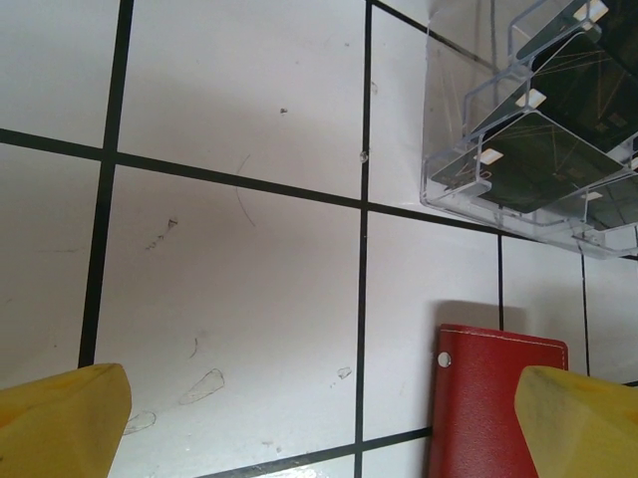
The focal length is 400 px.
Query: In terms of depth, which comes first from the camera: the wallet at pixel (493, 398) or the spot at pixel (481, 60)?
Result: Should be the wallet at pixel (493, 398).
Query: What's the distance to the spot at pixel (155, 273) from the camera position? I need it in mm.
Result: 123 mm.
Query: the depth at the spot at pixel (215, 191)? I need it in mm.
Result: I'd estimate 136 mm.
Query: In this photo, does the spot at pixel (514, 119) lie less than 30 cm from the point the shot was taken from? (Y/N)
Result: Y
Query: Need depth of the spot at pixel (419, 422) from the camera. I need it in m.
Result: 0.178 m from the camera.
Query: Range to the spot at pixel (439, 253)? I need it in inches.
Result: Roughly 7.7 in from the viewpoint.
